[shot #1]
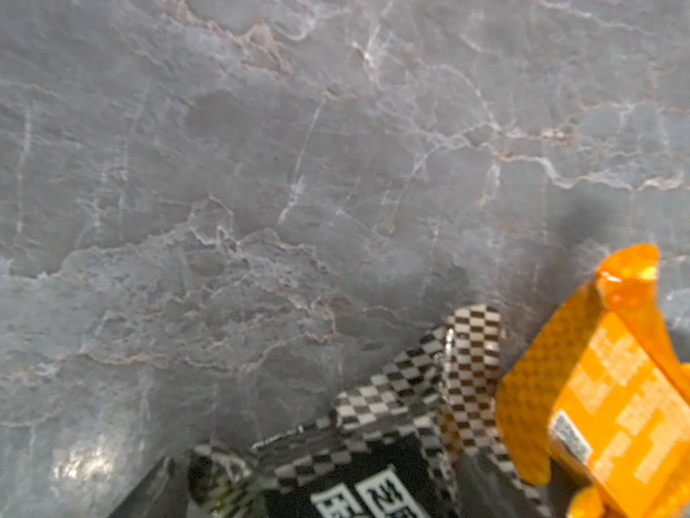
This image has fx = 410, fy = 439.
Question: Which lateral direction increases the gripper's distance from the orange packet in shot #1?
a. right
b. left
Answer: b

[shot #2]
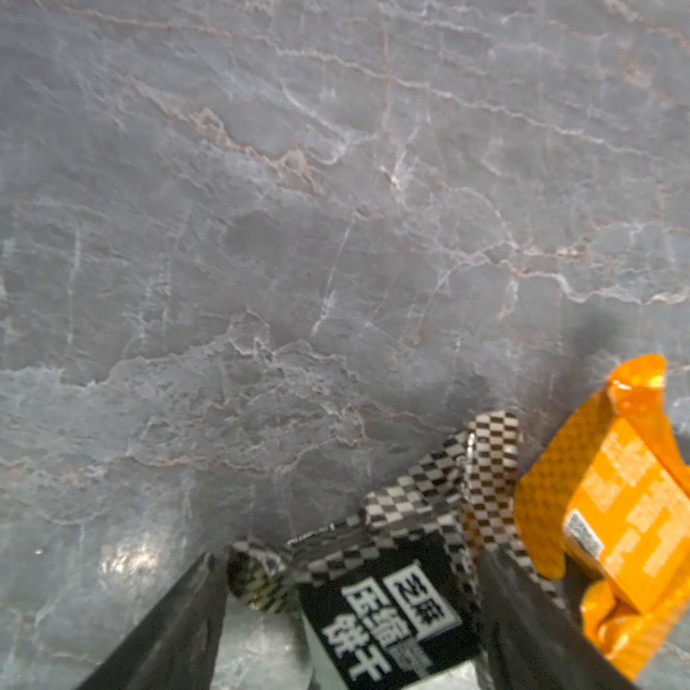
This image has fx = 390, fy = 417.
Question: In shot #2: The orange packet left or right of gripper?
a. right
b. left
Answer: a

